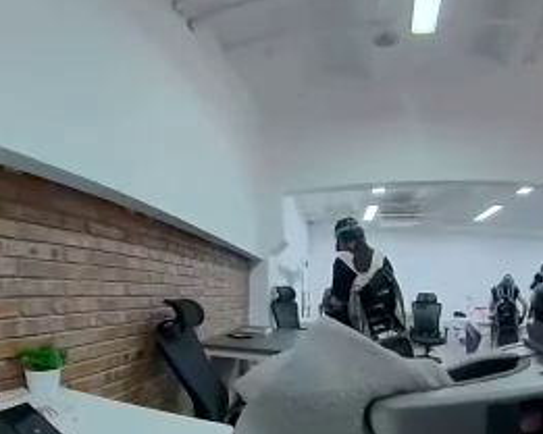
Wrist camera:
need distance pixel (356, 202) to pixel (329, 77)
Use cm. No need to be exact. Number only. 332
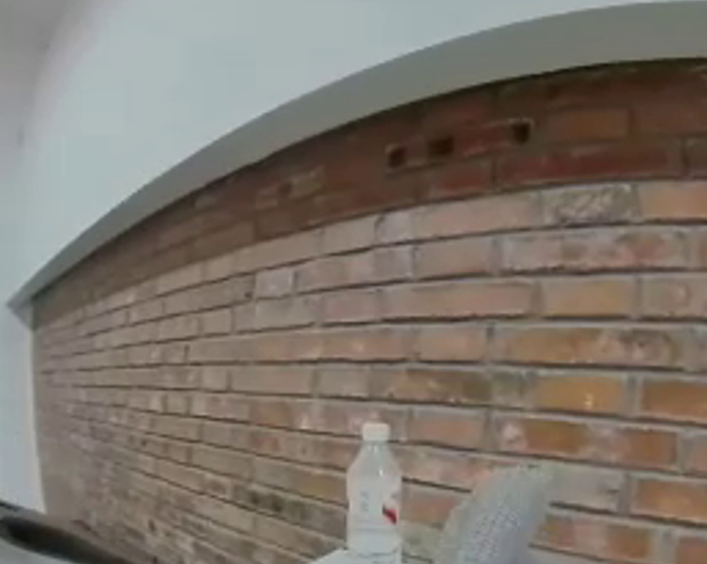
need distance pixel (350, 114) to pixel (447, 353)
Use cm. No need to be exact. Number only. 40
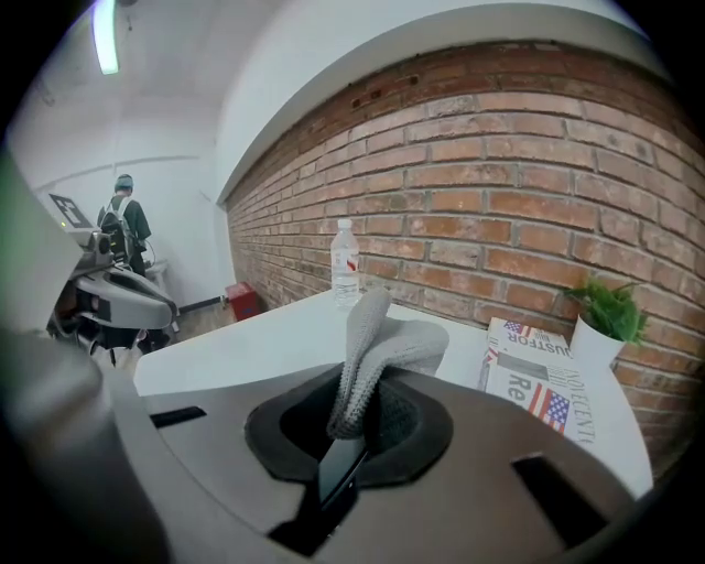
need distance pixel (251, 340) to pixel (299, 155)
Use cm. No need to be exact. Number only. 75
